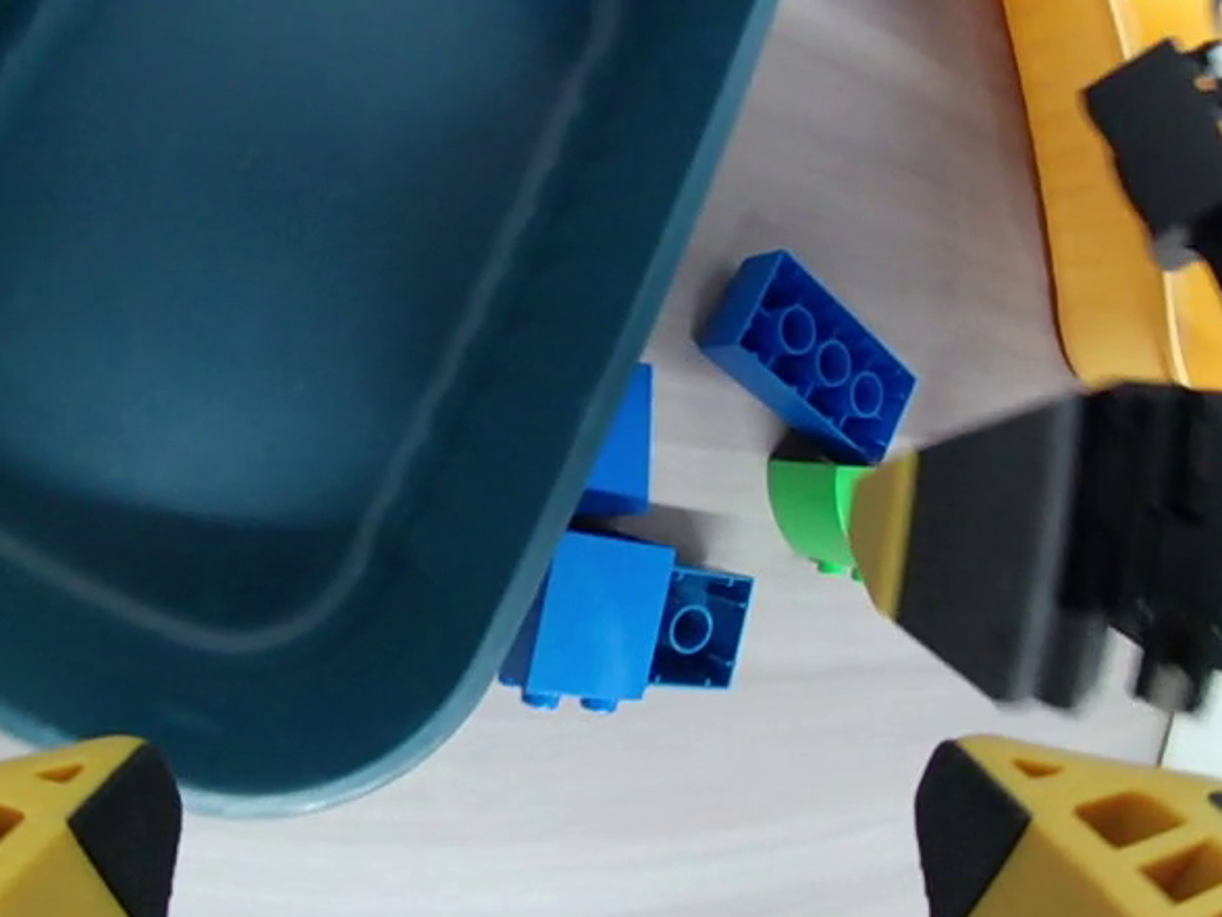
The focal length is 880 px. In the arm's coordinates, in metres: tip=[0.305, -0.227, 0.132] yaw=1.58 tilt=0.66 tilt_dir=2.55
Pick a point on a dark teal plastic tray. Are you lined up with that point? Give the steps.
Dark teal plastic tray: at (213, 233)
Where the gripper would land if lowered vertically: (329, 627)
Offset right in the image: about -0.027 m
Offset up in the image: about 0.091 m
Image right, in the arm's axes = (cos(yaw), sin(yaw)) = (cos(1.58), sin(1.58)) = (-0.009, 1.000)
Image up, in the arm's axes = (-sin(yaw), cos(yaw)) = (-1.000, -0.009)
Move = offset right * image right + offset up * image up = -0.027 * (-0.009, 1.000) + 0.091 * (-1.000, -0.009) = (-0.091, -0.028) m
Target = tip + move = (0.305, -0.227) + (-0.091, -0.028) = (0.214, -0.255) m
Length of the move = sqrt((-0.091)^2 + (-0.028)^2) = 0.095 m
Lined up (within 0.02 m)? 0.095 >= 0.02, so no
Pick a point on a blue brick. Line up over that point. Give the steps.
Blue brick: at (778, 335)
Where the gripper would land if lowered vertically: (329, 627)
Offset right in the image: about 0.117 m
Offset up in the image: about 0.072 m
Image right, in the arm's axes = (cos(yaw), sin(yaw)) = (cos(1.58), sin(1.58)) = (-0.009, 1.000)
Image up, in the arm's axes = (-sin(yaw), cos(yaw)) = (-1.000, -0.009)
Move = offset right * image right + offset up * image up = 0.117 * (-0.009, 1.000) + 0.072 * (-1.000, -0.009) = (-0.073, 0.116) m
Target = tip + move = (0.305, -0.227) + (-0.073, 0.116) = (0.232, -0.111) m
Length of the move = sqrt((-0.073)^2 + 0.116^2) = 0.137 m
Lined up to begin with (within 0.02 m)? 0.137 >= 0.02, so no
